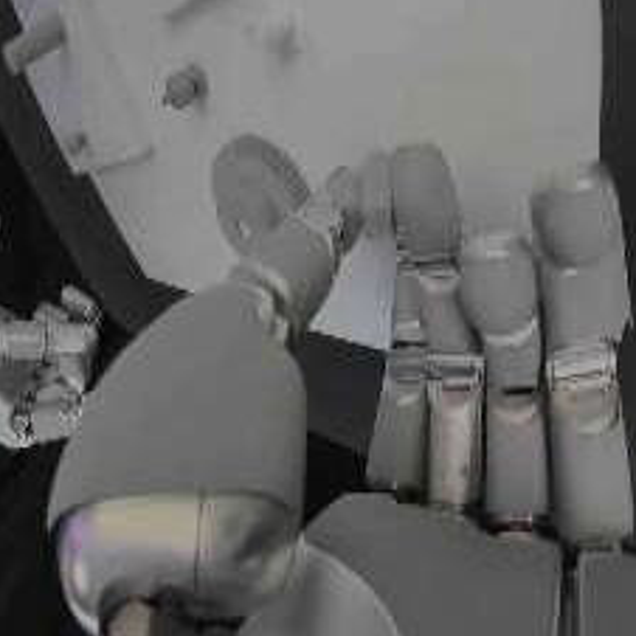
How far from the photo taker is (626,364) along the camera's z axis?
128 millimetres

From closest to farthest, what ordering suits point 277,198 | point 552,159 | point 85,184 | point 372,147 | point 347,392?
point 552,159 → point 372,147 → point 277,198 → point 347,392 → point 85,184

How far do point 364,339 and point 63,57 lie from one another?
237mm

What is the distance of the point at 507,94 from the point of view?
0.094 metres

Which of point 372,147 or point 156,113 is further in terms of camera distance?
point 156,113

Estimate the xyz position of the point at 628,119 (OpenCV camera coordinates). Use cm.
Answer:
(8.7, -4.4, 7.8)

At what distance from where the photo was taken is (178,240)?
27.0 cm

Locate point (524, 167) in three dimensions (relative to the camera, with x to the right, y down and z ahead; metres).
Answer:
(0.065, -0.037, 0.104)

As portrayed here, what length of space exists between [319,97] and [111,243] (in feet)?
1.180

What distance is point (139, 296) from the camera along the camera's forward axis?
442 mm

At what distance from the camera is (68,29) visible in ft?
0.570

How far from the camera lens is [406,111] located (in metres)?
0.116

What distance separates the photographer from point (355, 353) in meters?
0.233

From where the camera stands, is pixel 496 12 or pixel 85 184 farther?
pixel 85 184

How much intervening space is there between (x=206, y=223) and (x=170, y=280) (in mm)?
105

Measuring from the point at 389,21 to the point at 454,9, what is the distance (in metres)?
0.021

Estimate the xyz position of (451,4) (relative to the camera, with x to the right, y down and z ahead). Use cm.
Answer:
(3.6, -7.0, 8.7)

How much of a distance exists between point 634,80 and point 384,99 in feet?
0.259

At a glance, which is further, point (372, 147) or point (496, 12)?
point (372, 147)

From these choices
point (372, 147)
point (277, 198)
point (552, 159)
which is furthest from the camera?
point (277, 198)

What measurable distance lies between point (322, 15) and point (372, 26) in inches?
0.73

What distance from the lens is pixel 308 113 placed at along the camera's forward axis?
0.139 meters

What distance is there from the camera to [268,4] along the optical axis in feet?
0.387
